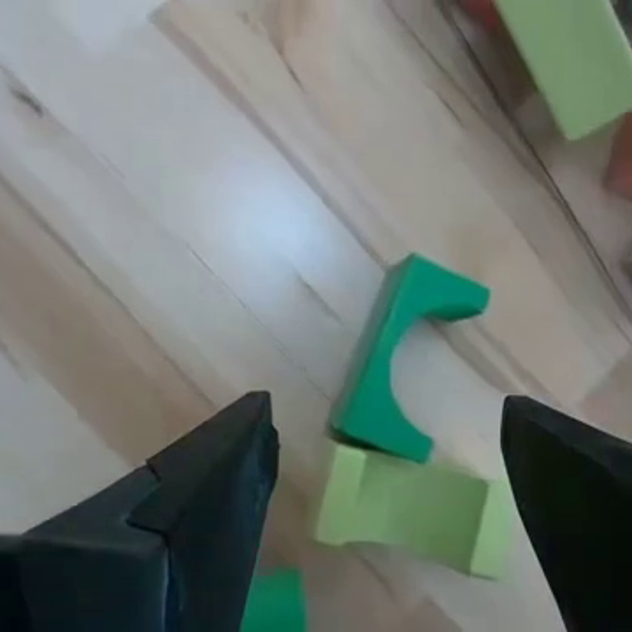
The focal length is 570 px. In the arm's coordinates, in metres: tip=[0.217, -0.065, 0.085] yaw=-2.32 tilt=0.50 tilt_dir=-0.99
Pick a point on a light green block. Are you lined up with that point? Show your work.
Light green block: at (409, 509)
Spot straight below the gripper: (350, 409)
Offset right in the image: about 0.019 m
Offset up in the image: about -0.030 m
Image right, in the arm's axes = (cos(yaw), sin(yaw)) = (cos(-2.32), sin(-2.32)) = (-0.681, -0.732)
Image up, in the arm's axes = (-sin(yaw), cos(yaw)) = (0.732, -0.681)
Move = offset right * image right + offset up * image up = 0.019 * (-0.681, -0.732) + (-0.030) * (0.732, -0.681) = (-0.035, 0.007) m
Goal = tip + move = (0.217, -0.065) + (-0.035, 0.007) = (0.182, -0.058) m
Distance to move = sqrt((-0.035)^2 + 0.007^2) = 0.036 m
Lined up (within 0.02 m)? 0.036 >= 0.02, so no
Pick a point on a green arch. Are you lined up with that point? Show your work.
Green arch: at (376, 373)
Spot straight below the gripper: (350, 409)
Offset right in the image: about 0.007 m
Offset up in the image: about 0.011 m
Image right, in the arm's axes = (cos(yaw), sin(yaw)) = (cos(-2.32), sin(-2.32)) = (-0.681, -0.732)
Image up, in the arm's axes = (-sin(yaw), cos(yaw)) = (0.732, -0.681)
Move = offset right * image right + offset up * image up = 0.007 * (-0.681, -0.732) + 0.011 * (0.732, -0.681) = (0.003, -0.013) m
Goal = tip + move = (0.217, -0.065) + (0.003, -0.013) = (0.220, -0.078) m
Distance to move = sqrt(0.003^2 + (-0.013)^2) = 0.013 m
Lined up (within 0.02 m)? 0.013 < 0.02, so yes
